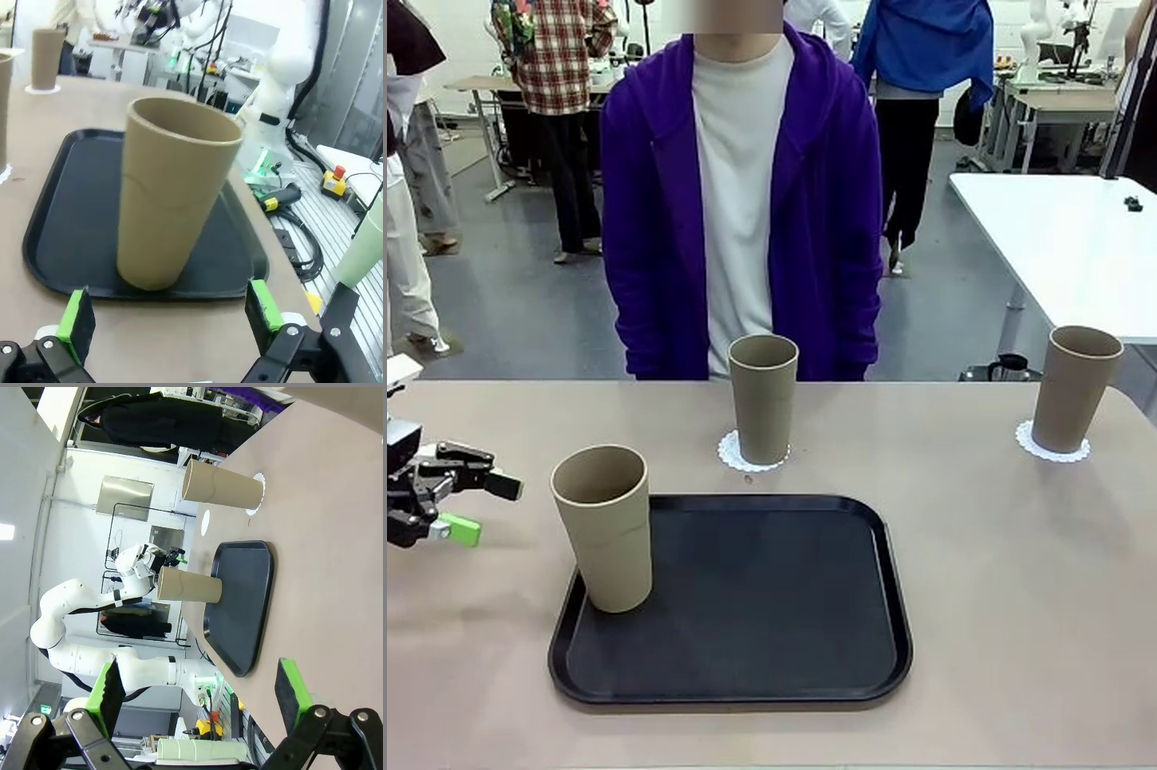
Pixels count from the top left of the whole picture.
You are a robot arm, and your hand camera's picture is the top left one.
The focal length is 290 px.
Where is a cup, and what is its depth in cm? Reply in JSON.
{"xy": [172, 192], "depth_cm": 18.0}
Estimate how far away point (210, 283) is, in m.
0.28
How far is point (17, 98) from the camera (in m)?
0.63
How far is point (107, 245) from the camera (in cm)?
29.6
